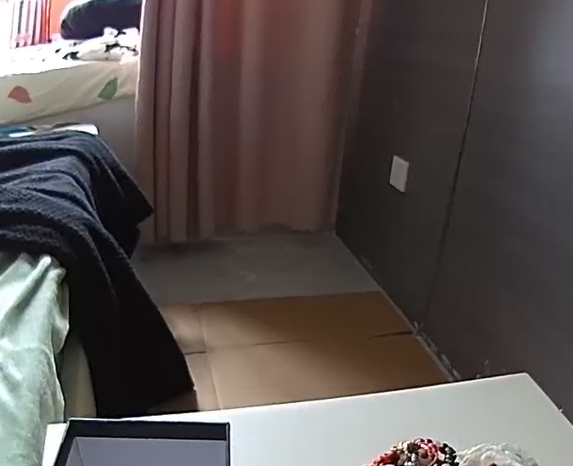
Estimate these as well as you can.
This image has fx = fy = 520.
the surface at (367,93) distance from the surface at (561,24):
0.85 metres.
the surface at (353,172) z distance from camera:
1.76 metres.
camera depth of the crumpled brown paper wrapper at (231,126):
No crumpled brown paper wrapper visible.
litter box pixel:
Not in the image.
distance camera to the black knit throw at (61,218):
0.71 metres.
